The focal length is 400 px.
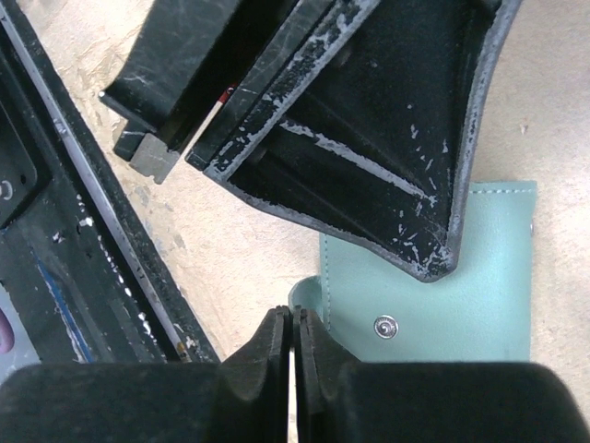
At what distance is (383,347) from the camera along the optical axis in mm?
150

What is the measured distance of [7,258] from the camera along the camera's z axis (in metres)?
0.29

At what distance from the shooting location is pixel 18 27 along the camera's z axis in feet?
0.87

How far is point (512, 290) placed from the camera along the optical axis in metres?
0.13

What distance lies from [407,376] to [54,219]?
28.9 cm

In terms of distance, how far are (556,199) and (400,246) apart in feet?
0.23

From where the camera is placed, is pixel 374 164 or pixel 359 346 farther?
pixel 359 346

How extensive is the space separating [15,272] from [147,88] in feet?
0.97

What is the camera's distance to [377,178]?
3.99 inches

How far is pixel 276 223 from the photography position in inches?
7.69

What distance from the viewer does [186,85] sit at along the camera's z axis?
63mm

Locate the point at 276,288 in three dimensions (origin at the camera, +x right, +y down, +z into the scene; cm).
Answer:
(-0.9, 3.3, 20.0)

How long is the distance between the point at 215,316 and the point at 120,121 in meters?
0.13

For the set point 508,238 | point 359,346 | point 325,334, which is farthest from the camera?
point 359,346

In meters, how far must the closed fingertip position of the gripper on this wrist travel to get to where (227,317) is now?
0.08

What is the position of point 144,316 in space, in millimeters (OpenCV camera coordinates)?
(-92, 57, 242)

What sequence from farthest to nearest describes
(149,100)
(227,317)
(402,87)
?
(227,317)
(402,87)
(149,100)

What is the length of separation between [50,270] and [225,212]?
0.15 meters

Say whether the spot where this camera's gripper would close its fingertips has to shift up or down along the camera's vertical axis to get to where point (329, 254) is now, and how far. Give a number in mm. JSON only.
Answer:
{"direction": "up", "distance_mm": 25}

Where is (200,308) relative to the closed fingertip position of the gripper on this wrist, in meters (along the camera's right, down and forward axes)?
(-0.052, 0.011, 0.079)

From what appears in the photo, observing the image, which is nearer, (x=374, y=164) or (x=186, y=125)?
(x=186, y=125)

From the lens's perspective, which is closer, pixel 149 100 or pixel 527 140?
pixel 149 100

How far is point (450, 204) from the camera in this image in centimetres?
10.5

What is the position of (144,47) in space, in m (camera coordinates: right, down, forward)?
(-0.023, -0.027, 0.061)

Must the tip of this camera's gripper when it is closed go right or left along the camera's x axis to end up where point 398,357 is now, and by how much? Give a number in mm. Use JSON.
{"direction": "right", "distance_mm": 40}

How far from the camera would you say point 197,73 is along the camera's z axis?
0.203 ft

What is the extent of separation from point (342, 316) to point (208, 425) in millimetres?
130
